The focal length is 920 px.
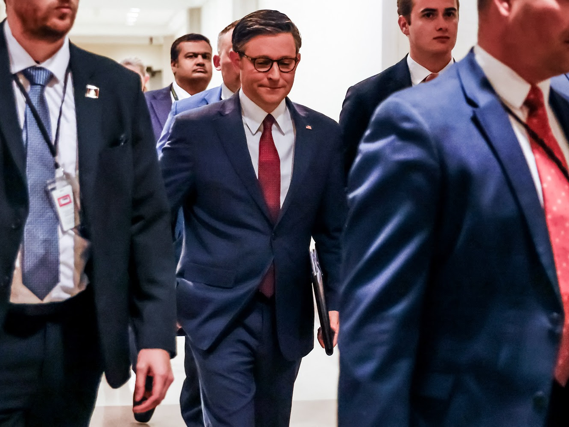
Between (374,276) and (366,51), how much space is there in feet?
19.7

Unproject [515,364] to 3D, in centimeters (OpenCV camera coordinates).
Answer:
(39, 26, 155)

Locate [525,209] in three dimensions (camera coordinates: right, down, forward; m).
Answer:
(0.40, -0.01, 1.52)

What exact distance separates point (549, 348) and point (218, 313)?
1.88 meters

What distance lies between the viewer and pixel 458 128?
155 cm

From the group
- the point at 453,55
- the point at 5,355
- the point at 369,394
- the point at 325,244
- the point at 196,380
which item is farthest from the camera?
the point at 453,55

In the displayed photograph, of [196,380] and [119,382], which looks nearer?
[119,382]

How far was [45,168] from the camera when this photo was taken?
2.17 m

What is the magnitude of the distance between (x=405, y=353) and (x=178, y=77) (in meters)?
5.61

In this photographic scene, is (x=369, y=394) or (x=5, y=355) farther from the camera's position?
(x=5, y=355)

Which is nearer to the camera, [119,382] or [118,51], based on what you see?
[119,382]

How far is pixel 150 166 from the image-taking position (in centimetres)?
238

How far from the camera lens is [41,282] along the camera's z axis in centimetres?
215

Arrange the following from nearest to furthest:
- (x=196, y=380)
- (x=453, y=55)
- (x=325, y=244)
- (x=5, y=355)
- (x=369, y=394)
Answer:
(x=369, y=394) → (x=5, y=355) → (x=325, y=244) → (x=196, y=380) → (x=453, y=55)

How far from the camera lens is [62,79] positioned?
7.41 ft

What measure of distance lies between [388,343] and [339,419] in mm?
157

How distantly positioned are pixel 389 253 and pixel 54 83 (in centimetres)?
111

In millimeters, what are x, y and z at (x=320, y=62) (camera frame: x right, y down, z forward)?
(369, -1557, 9427)

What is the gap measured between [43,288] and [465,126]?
3.62ft

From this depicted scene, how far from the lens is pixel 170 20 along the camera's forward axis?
25.2 m

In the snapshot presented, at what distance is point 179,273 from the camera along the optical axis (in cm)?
346

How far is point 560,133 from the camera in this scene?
1.70 m

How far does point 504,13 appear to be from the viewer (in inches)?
62.5
